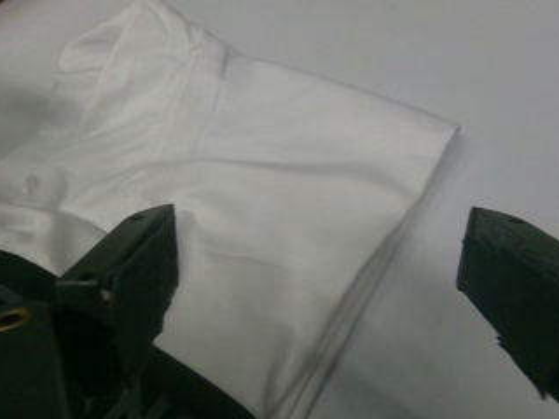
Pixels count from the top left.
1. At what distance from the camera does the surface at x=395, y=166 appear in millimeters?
approx. 182 millimeters
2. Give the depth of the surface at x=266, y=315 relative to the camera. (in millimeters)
approx. 153 millimeters
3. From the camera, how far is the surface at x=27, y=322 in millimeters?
approx. 59 millimeters
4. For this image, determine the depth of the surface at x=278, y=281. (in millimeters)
approx. 160 millimeters
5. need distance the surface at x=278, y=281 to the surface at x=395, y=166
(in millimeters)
approx. 79 millimeters
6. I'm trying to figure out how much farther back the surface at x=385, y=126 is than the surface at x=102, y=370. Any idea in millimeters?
approx. 130 millimeters
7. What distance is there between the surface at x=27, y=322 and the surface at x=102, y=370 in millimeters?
approx. 15 millimeters
